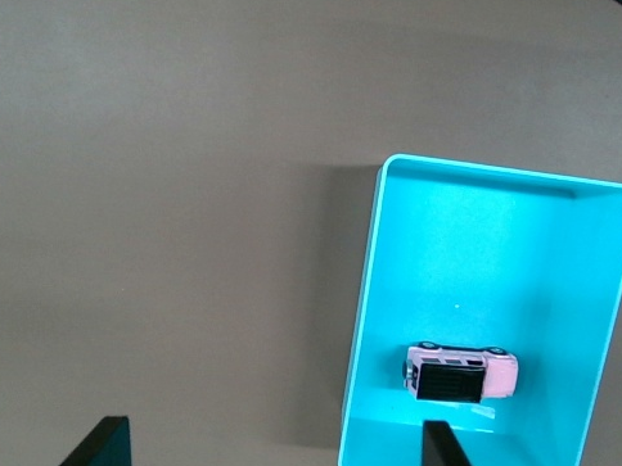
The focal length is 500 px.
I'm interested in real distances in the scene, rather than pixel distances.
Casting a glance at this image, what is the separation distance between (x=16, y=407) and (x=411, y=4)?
0.61m

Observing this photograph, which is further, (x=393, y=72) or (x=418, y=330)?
(x=418, y=330)

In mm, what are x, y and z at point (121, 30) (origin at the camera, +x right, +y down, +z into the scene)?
(-189, -202, 501)

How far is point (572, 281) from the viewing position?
0.51 metres

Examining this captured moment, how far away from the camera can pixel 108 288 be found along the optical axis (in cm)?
53.5

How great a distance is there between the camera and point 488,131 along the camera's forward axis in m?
0.51

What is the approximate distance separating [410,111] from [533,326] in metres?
0.27

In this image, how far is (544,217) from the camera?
1.725 feet

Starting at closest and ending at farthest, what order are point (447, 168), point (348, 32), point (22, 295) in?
point (447, 168)
point (348, 32)
point (22, 295)

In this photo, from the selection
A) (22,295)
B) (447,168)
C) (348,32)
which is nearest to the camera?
(447,168)

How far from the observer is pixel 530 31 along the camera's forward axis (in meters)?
0.50

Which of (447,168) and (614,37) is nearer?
(447,168)

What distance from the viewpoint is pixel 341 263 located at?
53.2 cm

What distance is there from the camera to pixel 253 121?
1.680 ft

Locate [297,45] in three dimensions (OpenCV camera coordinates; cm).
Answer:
(-1.3, -18.7, 50.2)

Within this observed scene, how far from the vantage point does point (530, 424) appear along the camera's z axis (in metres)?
0.54

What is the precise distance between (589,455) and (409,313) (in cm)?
27.4

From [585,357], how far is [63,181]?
554mm

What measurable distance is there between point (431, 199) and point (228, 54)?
0.836 feet

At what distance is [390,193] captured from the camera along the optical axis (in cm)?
52.3

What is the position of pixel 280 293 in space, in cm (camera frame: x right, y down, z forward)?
(-3.2, 6.6, 53.6)

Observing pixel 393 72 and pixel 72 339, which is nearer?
pixel 393 72

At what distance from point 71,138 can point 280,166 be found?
21.8 centimetres
